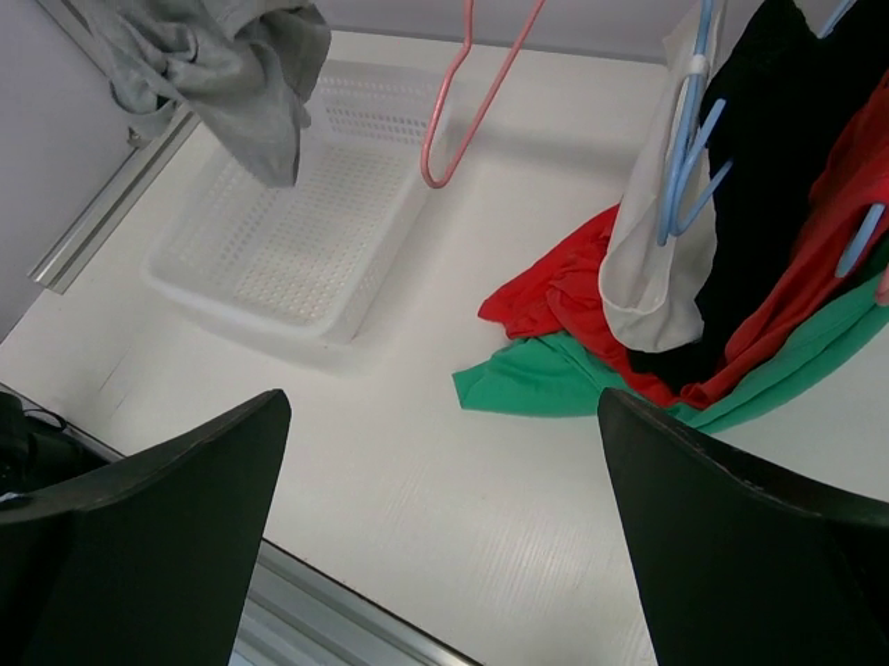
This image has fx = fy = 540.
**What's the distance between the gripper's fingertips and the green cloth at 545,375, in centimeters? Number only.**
36.7

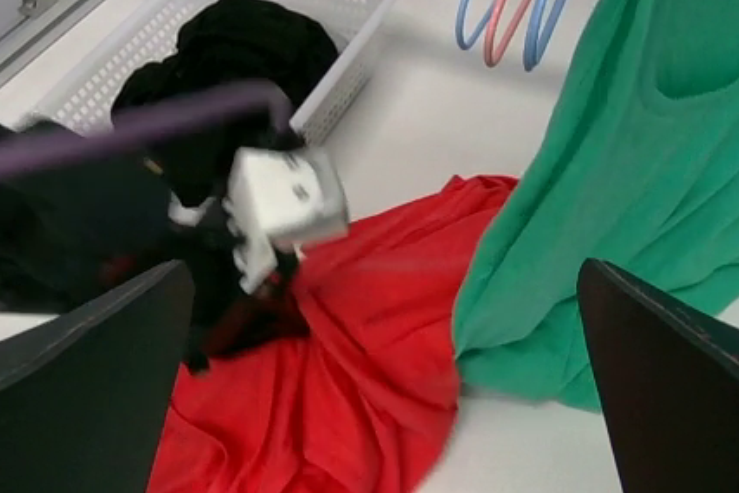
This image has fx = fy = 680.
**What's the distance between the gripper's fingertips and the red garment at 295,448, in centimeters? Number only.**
35.5

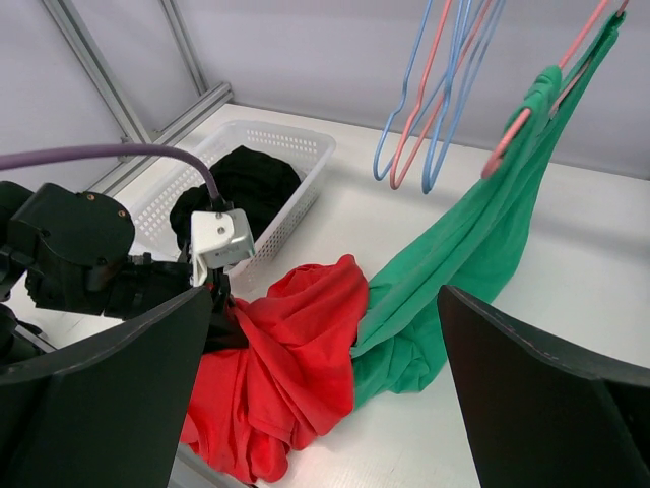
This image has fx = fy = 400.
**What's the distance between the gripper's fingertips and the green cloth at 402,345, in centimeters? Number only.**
38.4

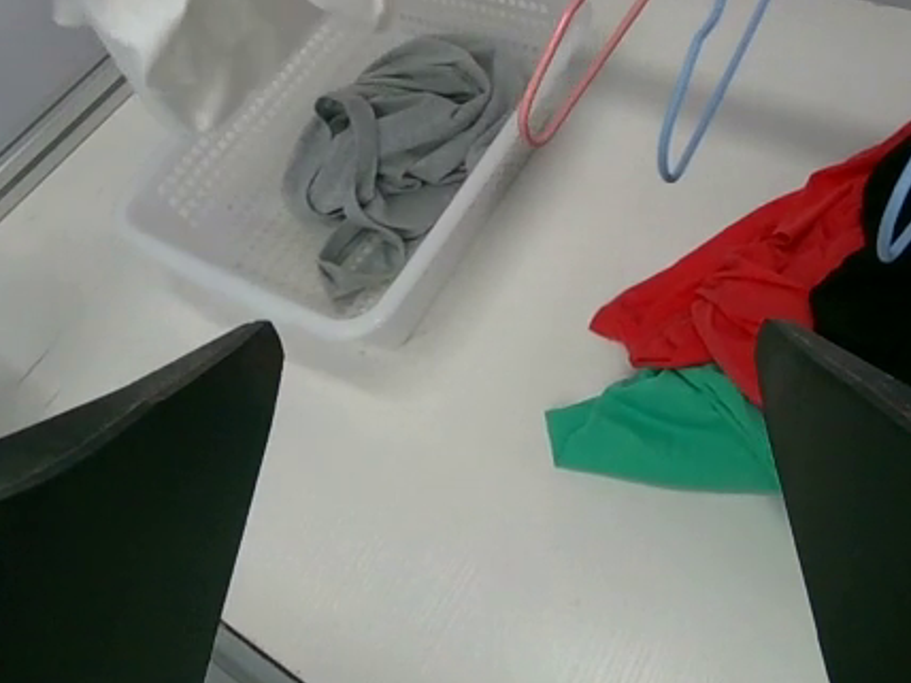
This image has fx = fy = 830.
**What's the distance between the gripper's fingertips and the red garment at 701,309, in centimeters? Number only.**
41.4

